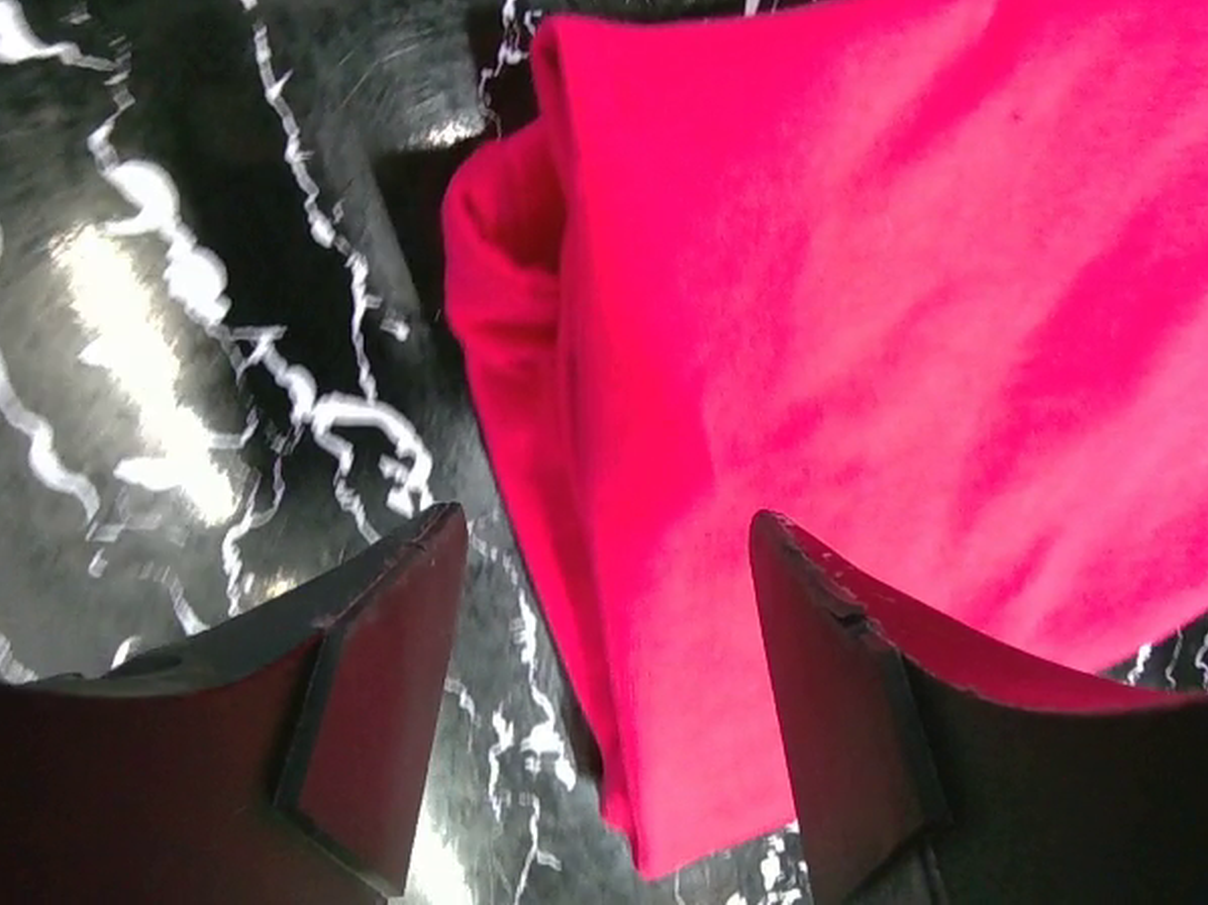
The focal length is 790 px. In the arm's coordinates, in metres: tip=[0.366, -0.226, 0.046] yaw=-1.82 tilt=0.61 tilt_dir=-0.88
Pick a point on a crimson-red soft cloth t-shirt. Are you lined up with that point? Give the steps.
Crimson-red soft cloth t-shirt: at (889, 267)
Where the gripper would land, going straight down: (592, 511)
Error right in the picture: about 0.064 m
Error up in the picture: about 0.044 m
Picture right, in the arm's axes = (cos(yaw), sin(yaw)) = (cos(-1.82), sin(-1.82)) = (-0.247, -0.969)
Picture up, in the arm's axes = (-sin(yaw), cos(yaw)) = (0.969, -0.247)
Move = error right * picture right + error up * picture up = 0.064 * (-0.247, -0.969) + 0.044 * (0.969, -0.247) = (0.027, -0.073) m
Goal = tip + move = (0.366, -0.226) + (0.027, -0.073) = (0.393, -0.299) m
Length of the move = sqrt(0.027^2 + (-0.073)^2) = 0.078 m
Lined up (within 0.02 m)? 0.078 >= 0.02, so no
